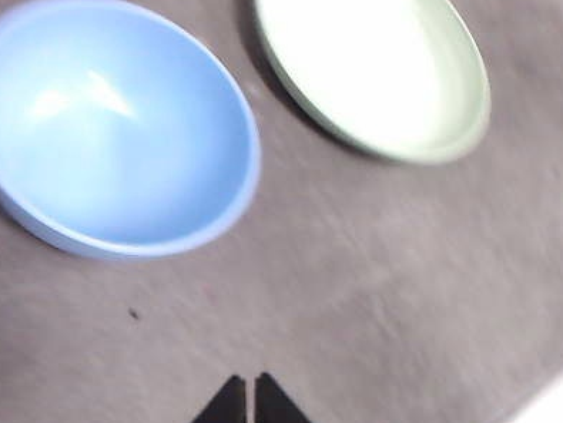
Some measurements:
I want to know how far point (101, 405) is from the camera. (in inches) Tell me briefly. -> Maybe 11.4 inches.
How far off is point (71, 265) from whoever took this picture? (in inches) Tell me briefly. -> Depth: 12.3 inches.
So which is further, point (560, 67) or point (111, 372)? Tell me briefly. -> Point (560, 67) is deeper.
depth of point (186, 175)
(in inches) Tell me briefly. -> Approximately 13.5 inches.
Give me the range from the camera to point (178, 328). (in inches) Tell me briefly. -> It's roughly 12.8 inches from the lens.
